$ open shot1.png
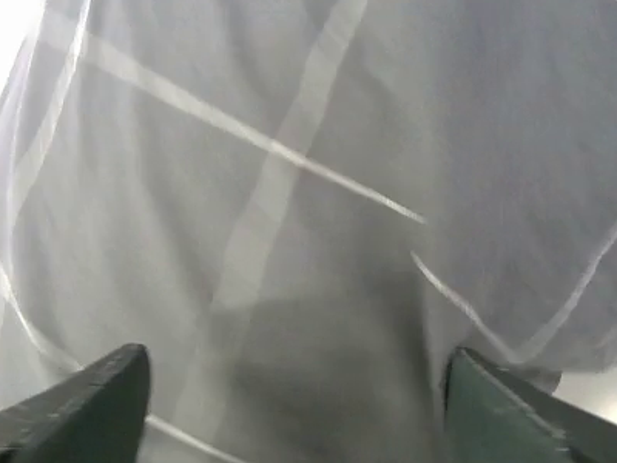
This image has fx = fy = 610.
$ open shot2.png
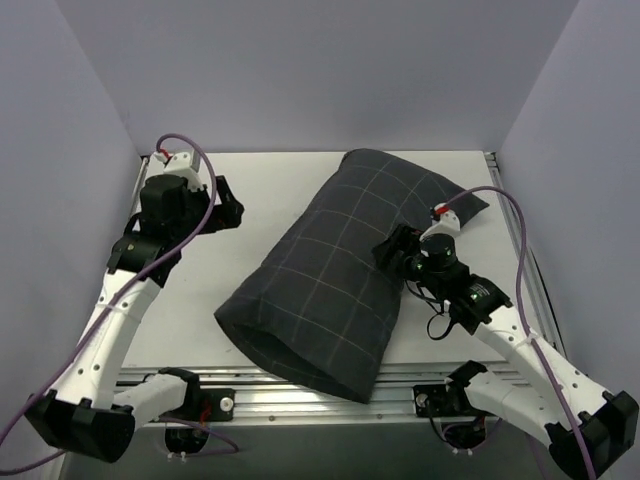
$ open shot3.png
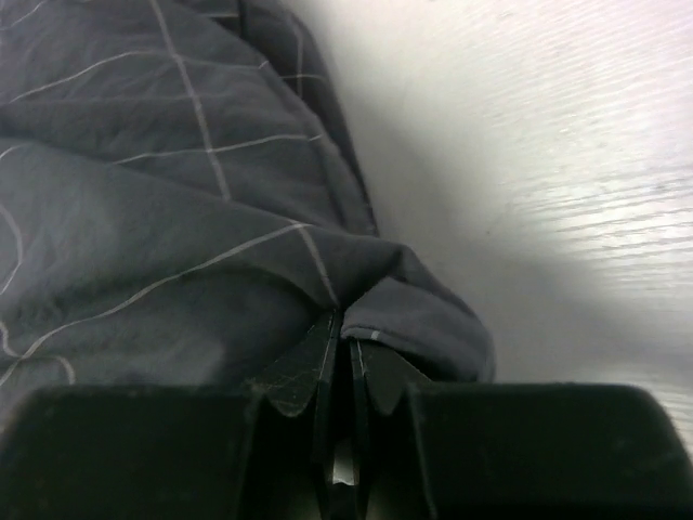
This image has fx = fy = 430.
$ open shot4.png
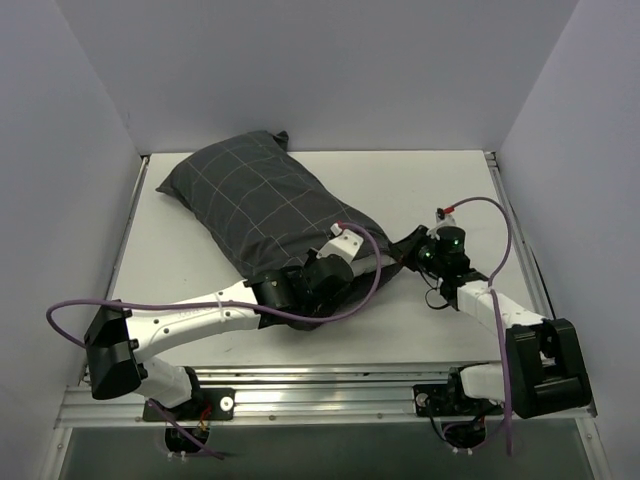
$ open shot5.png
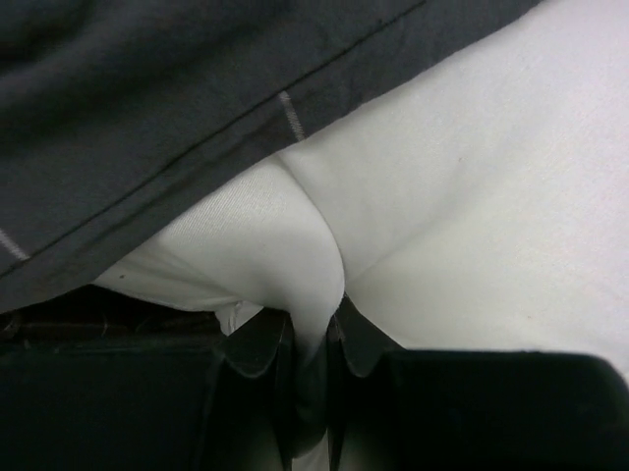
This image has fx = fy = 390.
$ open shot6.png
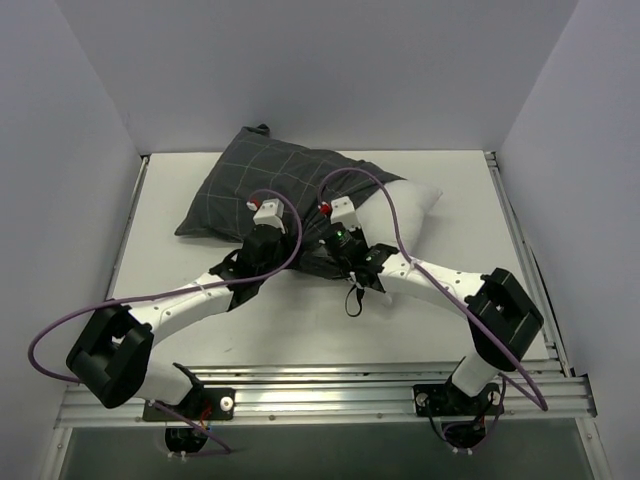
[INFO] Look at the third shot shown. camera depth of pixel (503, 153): 208 millimetres
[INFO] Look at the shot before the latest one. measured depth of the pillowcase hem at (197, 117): 109 millimetres
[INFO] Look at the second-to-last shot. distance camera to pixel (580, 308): 179 millimetres
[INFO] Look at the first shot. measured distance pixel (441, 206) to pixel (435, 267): 16 millimetres
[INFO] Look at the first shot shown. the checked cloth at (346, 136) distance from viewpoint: 161 millimetres
